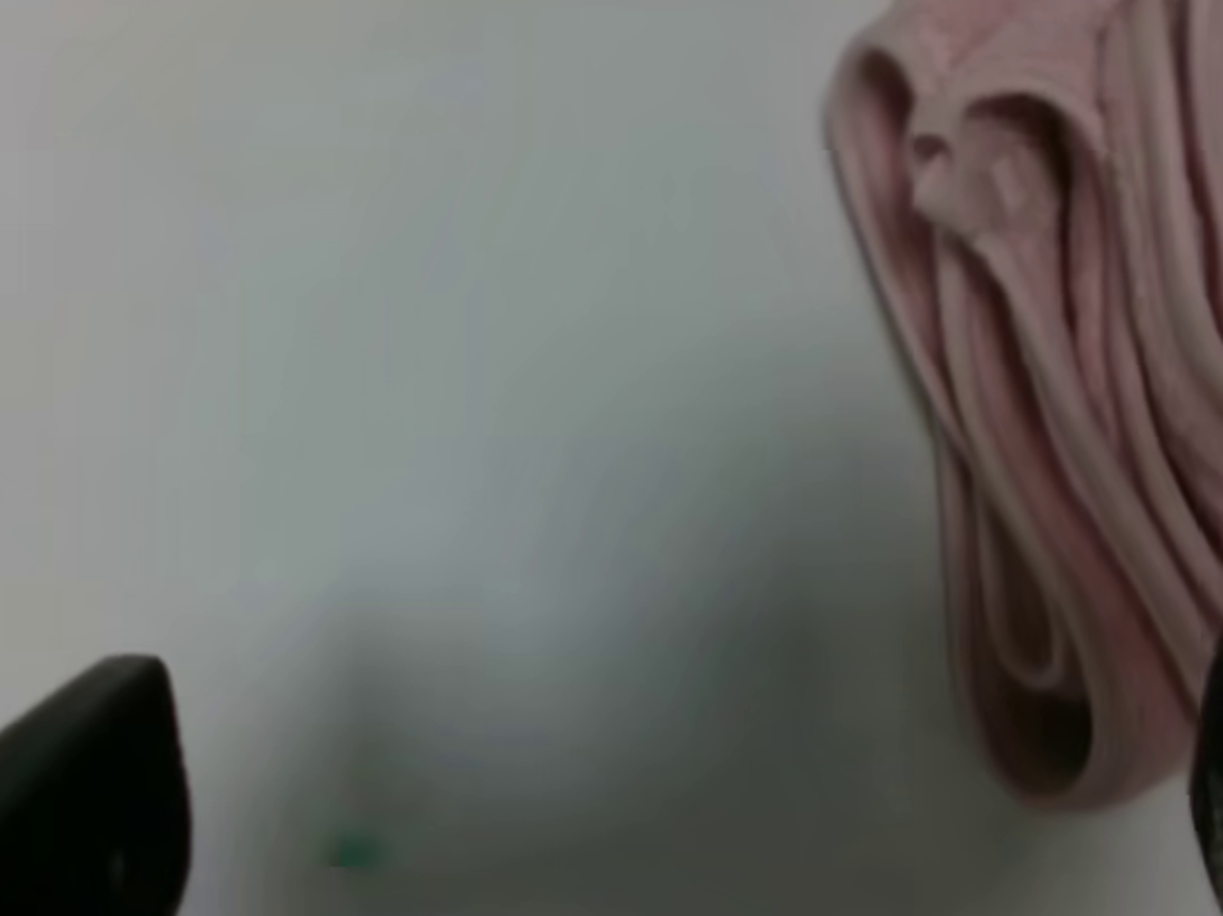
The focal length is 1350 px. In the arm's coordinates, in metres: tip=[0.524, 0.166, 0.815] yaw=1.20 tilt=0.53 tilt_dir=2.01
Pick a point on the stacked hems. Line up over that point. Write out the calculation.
Stacked hems: pixel (1076, 471)
Going straight down, the gripper lands at: (424, 585)
Gap right in the image ≈ 0.087 m
Gap up in the image ≈ 0.018 m
Image right, in the arm's axes = (cos(yaw), sin(yaw)) = (cos(1.20), sin(1.20)) = (0.362, 0.932)
Image up, in the arm's axes = (-sin(yaw), cos(yaw)) = (-0.932, 0.362)
Move = gap right * image right + gap up * image up = 0.087 * (0.362, 0.932) + 0.018 * (-0.932, 0.362) = (0.015, 0.088) m
Target = tip + move = (0.524, 0.166) + (0.015, 0.088) = (0.539, 0.254) m
Distance to move = sqrt(0.015^2 + 0.088^2) = 0.089 m
Lined up before moving (within 0.02 m)? 0.089 >= 0.02, so no
